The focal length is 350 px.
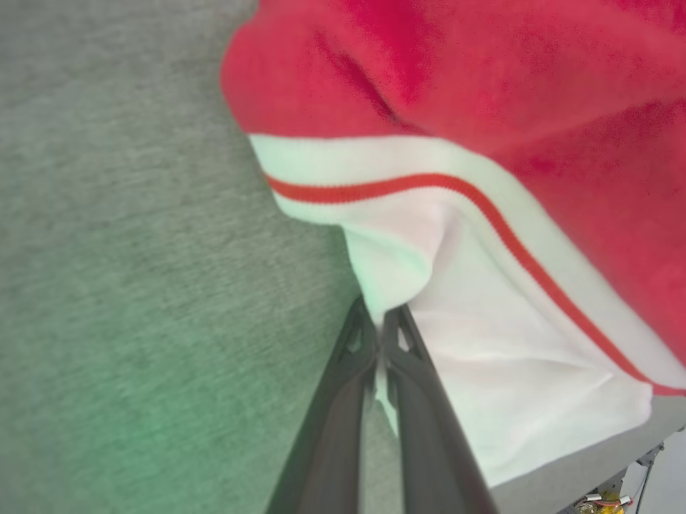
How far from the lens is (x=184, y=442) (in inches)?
3.77

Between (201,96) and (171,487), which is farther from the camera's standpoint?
(171,487)

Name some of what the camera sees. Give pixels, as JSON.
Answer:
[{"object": "ribbed white band", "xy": [358, 161]}]

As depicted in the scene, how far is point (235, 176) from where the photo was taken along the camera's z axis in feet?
0.263

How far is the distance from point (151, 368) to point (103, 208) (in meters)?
0.039

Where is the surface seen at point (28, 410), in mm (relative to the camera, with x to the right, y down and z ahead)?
(-73, 36, 87)

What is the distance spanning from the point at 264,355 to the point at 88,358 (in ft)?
0.126

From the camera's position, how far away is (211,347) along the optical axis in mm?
89

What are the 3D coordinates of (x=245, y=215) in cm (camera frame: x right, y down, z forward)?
(-2.2, -0.9, 8.2)

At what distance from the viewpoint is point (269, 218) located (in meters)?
0.083

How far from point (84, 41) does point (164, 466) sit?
0.101 metres

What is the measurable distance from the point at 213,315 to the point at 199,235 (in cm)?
1.9

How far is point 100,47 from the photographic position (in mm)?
71

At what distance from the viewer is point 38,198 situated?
7.6 cm

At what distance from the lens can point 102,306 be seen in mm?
83

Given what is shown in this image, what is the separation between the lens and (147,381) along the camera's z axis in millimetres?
89
